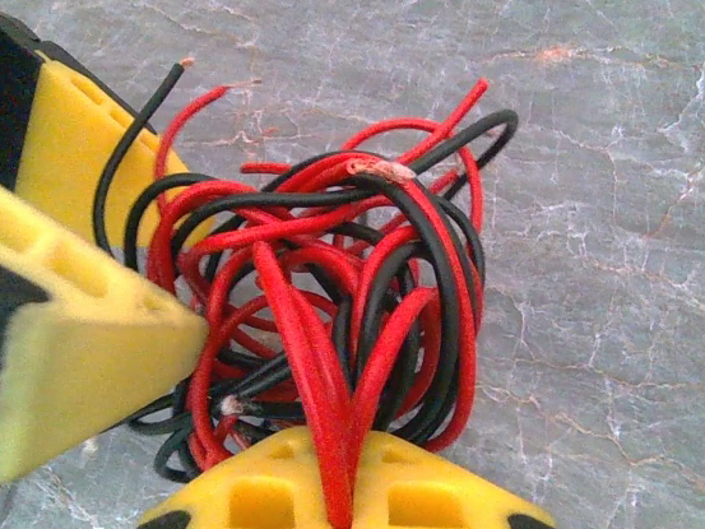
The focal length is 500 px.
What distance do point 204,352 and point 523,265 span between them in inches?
4.90

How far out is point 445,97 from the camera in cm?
23.0

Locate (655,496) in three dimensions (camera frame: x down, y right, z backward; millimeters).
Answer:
(68, 89, -145)

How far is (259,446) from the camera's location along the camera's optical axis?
81 millimetres

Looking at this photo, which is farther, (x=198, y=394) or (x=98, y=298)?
(x=198, y=394)

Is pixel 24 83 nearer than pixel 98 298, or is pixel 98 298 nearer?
pixel 98 298

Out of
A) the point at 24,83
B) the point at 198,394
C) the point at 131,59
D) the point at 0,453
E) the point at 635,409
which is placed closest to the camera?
the point at 0,453

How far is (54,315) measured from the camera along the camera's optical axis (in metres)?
0.06

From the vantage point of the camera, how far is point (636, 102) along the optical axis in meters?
0.21

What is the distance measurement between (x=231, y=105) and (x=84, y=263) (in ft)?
0.62

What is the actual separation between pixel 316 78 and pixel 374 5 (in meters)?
0.06

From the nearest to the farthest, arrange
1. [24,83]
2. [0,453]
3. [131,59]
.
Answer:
[0,453] → [24,83] → [131,59]

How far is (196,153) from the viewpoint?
239mm

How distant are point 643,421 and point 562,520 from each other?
4.0 cm

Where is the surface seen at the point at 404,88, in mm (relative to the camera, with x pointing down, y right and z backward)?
(-83, 25, -237)

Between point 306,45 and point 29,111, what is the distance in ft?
0.53

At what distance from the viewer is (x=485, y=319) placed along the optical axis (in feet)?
0.58

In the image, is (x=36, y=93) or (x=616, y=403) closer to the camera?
(x=36, y=93)

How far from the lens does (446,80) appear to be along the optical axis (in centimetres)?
23.5

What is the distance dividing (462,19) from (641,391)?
0.19 m

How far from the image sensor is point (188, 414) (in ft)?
0.36

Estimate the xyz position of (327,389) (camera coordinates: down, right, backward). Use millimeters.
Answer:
(18, -4, -73)

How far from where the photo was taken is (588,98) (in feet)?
0.71
